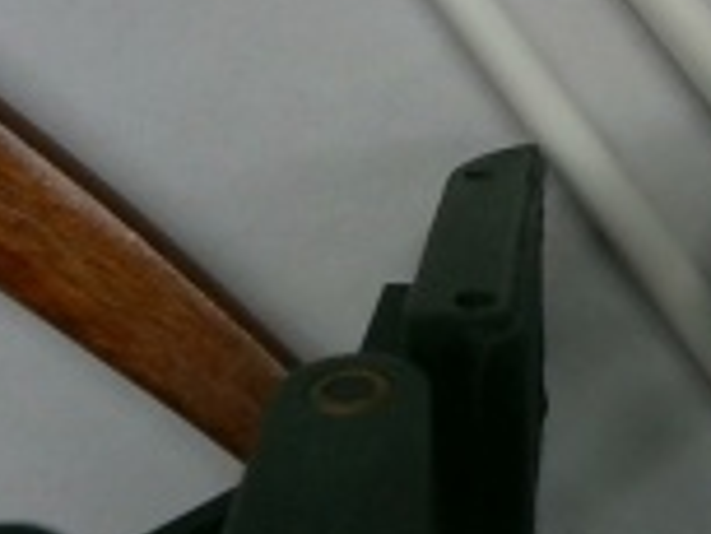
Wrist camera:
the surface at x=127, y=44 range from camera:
11 cm.
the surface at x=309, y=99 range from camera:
11 cm.
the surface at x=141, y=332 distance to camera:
11 cm.
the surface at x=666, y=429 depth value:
11 cm.
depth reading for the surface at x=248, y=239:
11 cm.
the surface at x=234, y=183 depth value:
11 cm.
